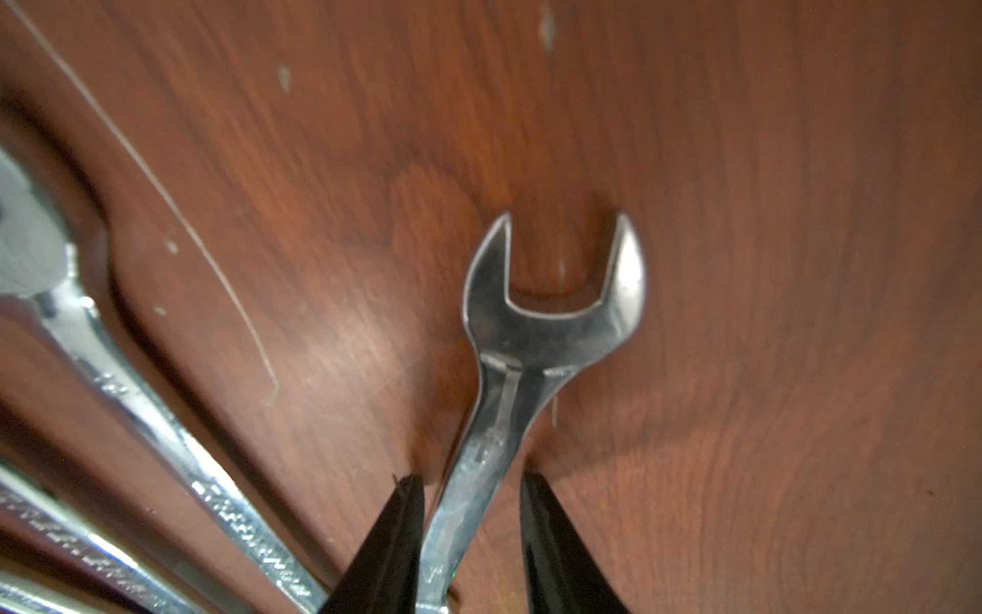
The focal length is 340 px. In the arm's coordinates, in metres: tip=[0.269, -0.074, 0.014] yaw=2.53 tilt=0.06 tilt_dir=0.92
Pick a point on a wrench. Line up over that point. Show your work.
Wrench: pixel (544, 338)
Where the gripper would land: (480, 499)
Offset right in the picture ≈ 0.013 m
Offset up in the picture ≈ 0.053 m
Picture right, in the arm's axes = (cos(yaw), sin(yaw)) = (cos(2.53), sin(2.53)) = (-0.819, 0.574)
Picture up, in the arm's axes = (-sin(yaw), cos(yaw)) = (-0.574, -0.819)
Move = offset right · picture right + offset up · picture up = 0.013 · (-0.819, 0.574) + 0.053 · (-0.574, -0.819) = (-0.041, -0.036) m
New position = tip + move = (0.269, -0.074) + (-0.041, -0.036) = (0.228, -0.110) m
Distance to move = √((-0.041)² + (-0.036)²) = 0.055 m
Lined up before the move (within 0.02 m)? 0.055 ≥ 0.02, so no
